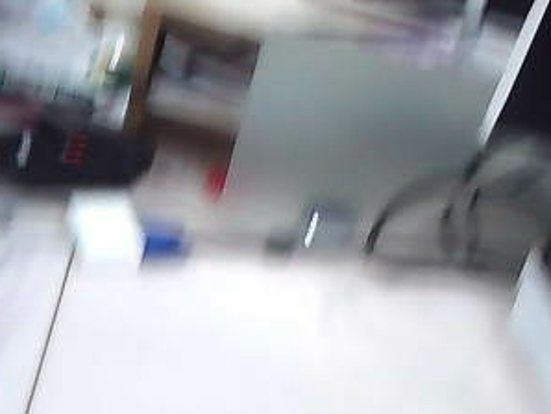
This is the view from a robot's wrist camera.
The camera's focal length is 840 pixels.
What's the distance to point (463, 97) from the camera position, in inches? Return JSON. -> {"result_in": 23.5}
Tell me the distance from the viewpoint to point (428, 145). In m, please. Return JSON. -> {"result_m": 0.617}
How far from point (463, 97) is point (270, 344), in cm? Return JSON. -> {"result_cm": 22.7}
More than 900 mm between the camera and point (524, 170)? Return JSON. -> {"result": false}
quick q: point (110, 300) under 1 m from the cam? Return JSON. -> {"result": true}
